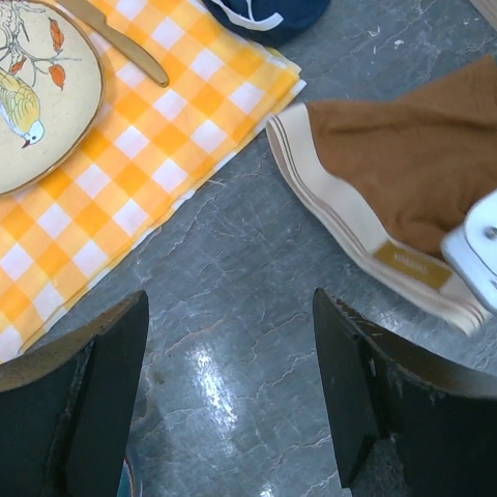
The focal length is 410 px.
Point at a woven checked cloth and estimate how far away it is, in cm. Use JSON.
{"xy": [40, 243], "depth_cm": 36.2}
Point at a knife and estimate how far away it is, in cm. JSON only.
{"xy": [144, 57], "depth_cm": 38.6}
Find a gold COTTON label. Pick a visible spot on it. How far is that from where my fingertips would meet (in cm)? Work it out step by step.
Where the fingertips would meet: pixel (230, 301), depth ≈ 14.9 cm
Gold COTTON label: pixel (413, 264), depth ≈ 32.4 cm
Forward = object depth - fingertip depth = 32.4 - 14.9 = 17.5 cm
Right of the fingertips ≈ 14.5 cm
Down from the fingertips ≈ -0.7 cm
Straight-line distance = sqrt(forward^2 + right^2 + down^2) = sqrt(17.5^2 + 14.5^2 + (-0.7)^2) = 22.7 cm
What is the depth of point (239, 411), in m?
0.33
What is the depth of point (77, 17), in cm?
40.1
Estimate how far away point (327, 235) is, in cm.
34.6
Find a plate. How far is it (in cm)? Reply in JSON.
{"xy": [2, 88], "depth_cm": 38.7}
